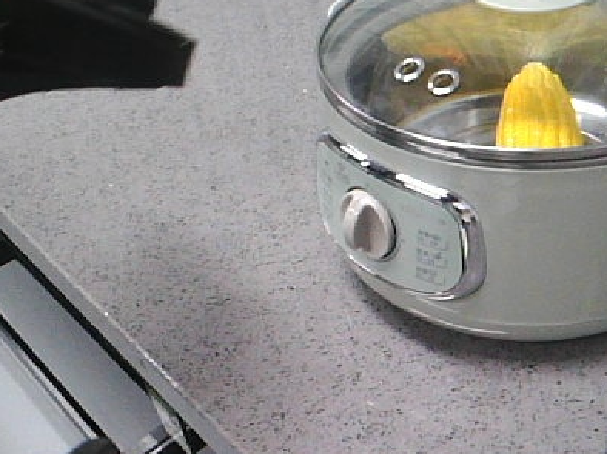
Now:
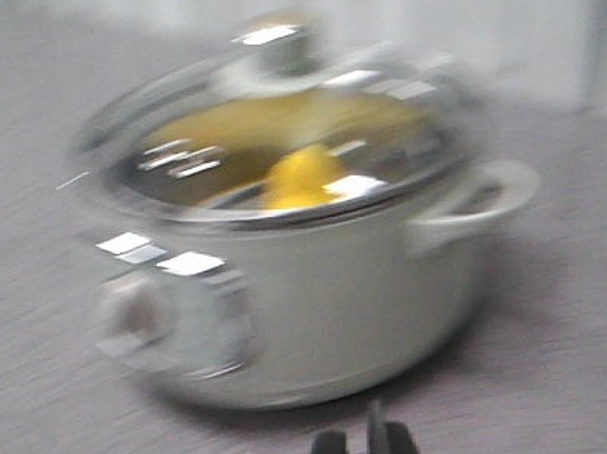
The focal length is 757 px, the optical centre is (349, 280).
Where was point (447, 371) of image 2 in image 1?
out of view
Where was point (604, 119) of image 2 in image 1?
out of view
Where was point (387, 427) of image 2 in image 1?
on the gripper
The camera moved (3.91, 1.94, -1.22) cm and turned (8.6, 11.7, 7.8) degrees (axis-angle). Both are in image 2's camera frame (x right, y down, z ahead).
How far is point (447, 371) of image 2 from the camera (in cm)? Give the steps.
Match in image 1: out of view, so can't triangulate
Depth ~ 47.2 cm
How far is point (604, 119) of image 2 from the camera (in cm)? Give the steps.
Match in image 1: out of view, so can't triangulate
Depth ~ 74.7 cm
